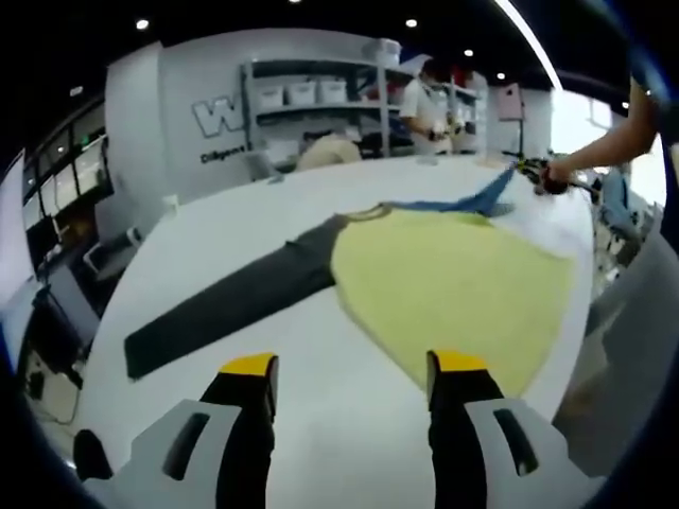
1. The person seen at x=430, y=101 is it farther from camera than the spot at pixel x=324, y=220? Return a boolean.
True
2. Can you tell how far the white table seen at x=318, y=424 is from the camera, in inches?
5.5in.
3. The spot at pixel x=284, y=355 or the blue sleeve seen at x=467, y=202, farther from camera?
The blue sleeve seen at x=467, y=202.
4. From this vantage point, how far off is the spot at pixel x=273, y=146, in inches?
80.4in.
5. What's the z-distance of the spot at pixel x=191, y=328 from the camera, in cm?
22.6cm.
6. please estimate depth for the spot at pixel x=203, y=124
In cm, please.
183.7cm.
